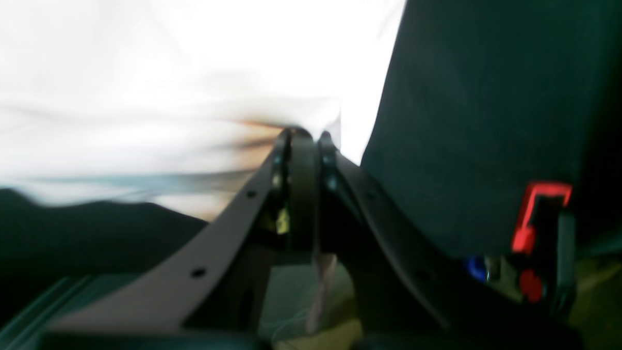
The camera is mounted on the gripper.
1. how far away is the surface at 157,229 from the camera in this shot
In m, please. Digits only.
0.244
2. Let me know the depth of the surface at 255,110. In m, please. Digits only.
0.184
3. Say the depth of the surface at 427,54. In m, please. Digits only.
0.193
